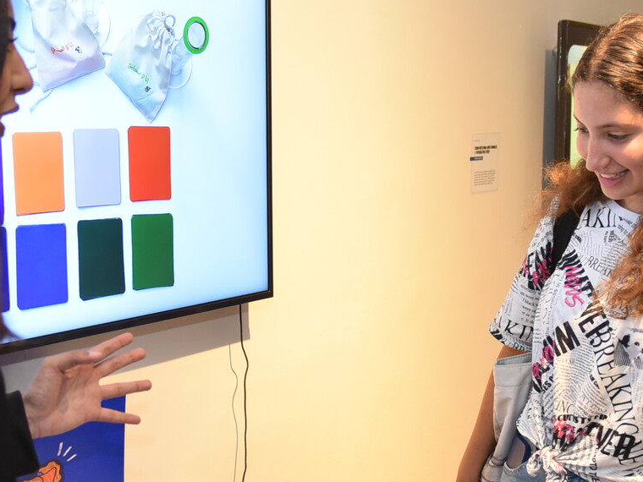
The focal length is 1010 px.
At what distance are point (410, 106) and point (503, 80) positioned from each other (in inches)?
19.4

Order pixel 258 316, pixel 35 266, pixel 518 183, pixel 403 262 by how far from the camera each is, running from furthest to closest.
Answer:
pixel 518 183 > pixel 403 262 > pixel 258 316 > pixel 35 266

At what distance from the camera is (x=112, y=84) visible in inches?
65.5

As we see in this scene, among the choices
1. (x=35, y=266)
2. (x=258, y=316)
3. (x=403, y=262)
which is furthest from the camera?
(x=403, y=262)

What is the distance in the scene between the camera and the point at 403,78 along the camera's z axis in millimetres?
2493

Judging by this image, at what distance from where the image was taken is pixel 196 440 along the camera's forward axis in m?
1.97

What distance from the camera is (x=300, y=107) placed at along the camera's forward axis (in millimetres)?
2173

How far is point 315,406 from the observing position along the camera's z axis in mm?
2286

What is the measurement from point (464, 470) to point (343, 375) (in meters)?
0.55

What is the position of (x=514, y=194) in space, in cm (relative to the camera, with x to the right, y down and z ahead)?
(58, -14, 305)

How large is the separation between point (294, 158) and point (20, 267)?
778mm

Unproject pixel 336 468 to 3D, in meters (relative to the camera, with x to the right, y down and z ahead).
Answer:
(0.04, 0.54, 2.37)

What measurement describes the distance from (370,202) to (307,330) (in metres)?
0.37

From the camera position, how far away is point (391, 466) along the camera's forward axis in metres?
2.58

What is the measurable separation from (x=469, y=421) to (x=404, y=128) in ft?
3.04

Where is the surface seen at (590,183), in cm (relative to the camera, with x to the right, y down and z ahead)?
(46, -10, 177)

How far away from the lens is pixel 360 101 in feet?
7.73

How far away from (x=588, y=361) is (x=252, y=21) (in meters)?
0.89

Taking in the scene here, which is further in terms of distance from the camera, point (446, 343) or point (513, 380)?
point (446, 343)

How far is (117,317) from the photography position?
1701mm

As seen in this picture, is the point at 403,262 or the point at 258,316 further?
the point at 403,262

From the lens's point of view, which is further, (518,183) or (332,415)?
(518,183)

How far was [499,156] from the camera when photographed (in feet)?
9.61
